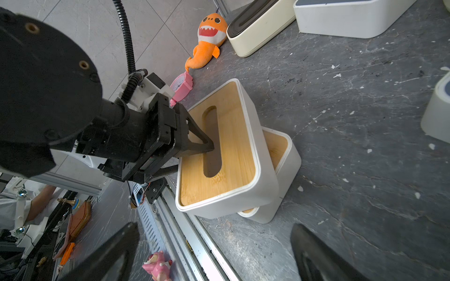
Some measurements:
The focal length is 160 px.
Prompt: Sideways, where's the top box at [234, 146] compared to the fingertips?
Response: 19 millimeters to the right

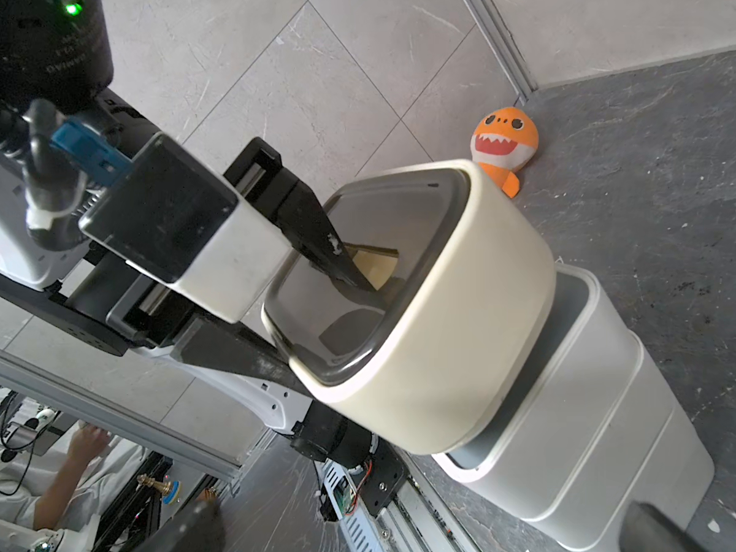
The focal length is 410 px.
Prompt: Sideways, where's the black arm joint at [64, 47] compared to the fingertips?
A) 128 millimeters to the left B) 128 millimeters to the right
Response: A)

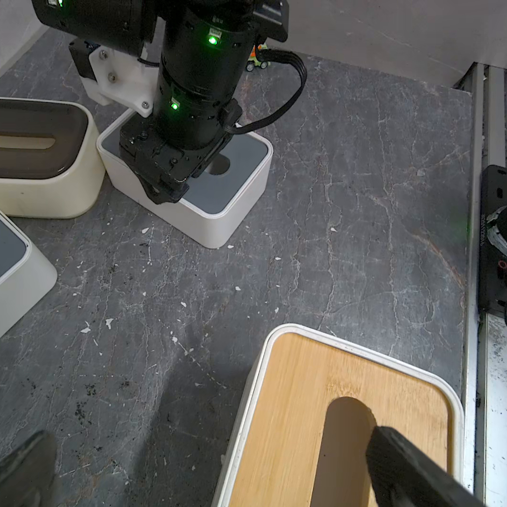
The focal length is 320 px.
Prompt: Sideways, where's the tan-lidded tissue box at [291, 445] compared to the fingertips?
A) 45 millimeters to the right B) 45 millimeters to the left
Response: A)

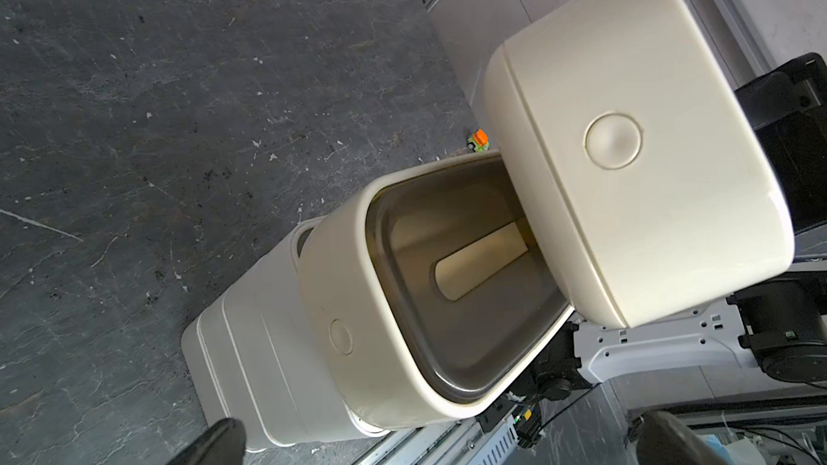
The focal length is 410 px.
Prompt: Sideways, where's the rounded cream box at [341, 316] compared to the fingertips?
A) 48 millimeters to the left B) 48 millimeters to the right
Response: A)

